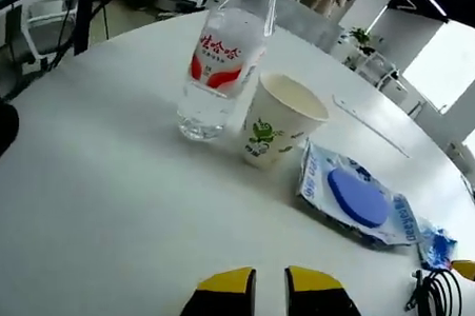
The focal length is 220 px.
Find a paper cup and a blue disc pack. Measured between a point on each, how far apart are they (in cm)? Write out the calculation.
Paper cup: at (287, 112), depth ≈ 17.6 cm
Blue disc pack: at (359, 198), depth ≈ 26.9 cm
Difference across the image ≈ 13.0 cm
Depth difference = 26.9 - 17.6 = 9.3 cm
Distance = sqrt(difference across the image^2 + depth difference^2) = sqrt(13.0^2 + 9.3^2) = 16.0 cm
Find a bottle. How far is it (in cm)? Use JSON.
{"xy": [230, 48], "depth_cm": 14.4}
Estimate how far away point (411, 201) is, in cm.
37.9
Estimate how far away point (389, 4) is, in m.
4.192
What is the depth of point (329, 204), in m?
0.236
